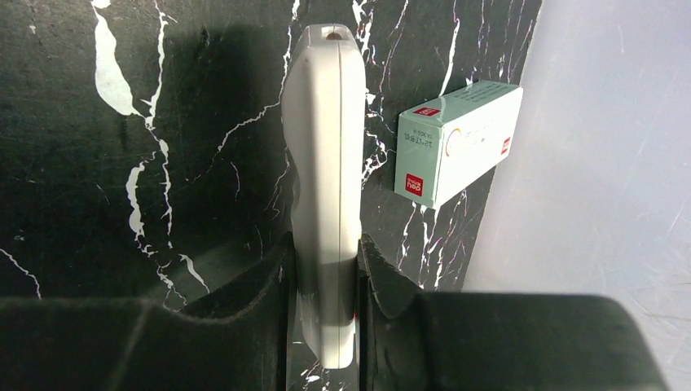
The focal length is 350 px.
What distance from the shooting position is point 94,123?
0.102m

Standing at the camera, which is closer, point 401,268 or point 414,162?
point 414,162

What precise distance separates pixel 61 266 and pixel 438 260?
0.304 metres

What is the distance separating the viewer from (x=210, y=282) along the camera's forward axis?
153 mm

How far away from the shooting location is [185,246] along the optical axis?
13.8cm

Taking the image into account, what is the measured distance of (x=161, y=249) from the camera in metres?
0.131

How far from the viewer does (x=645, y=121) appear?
340 millimetres

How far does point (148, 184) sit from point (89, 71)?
0.038 m

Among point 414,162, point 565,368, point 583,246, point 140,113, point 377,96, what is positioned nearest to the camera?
point 565,368

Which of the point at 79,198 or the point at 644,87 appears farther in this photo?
the point at 644,87

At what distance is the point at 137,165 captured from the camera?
0.115 meters

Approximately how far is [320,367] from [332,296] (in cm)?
16.3

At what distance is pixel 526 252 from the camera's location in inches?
17.63

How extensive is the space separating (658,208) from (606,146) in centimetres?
7.8

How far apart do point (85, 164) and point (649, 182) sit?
45.1cm

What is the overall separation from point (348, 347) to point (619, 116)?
1.249ft

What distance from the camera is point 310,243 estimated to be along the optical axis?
10.7 cm

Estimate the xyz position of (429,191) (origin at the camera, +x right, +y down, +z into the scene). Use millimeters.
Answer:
(51, -5, 216)

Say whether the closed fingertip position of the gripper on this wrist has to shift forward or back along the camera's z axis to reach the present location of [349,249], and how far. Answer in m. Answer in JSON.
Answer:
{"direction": "back", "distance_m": 0.041}

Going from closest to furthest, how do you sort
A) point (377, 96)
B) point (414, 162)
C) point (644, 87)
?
point (377, 96) < point (414, 162) < point (644, 87)

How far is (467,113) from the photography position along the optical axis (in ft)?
0.684

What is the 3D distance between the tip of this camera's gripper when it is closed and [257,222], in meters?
0.035

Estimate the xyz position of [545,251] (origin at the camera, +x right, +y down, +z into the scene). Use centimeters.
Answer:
(24.6, 6.4, 43.2)

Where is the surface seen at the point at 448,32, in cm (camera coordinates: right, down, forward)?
(6.5, -10.5, 22.1)

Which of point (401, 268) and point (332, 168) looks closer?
point (332, 168)

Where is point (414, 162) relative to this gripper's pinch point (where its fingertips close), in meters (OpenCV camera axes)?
(0.049, -0.040, 0.066)

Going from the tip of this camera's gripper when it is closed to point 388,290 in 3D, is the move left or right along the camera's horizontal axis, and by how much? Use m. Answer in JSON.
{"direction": "right", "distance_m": 0.018}
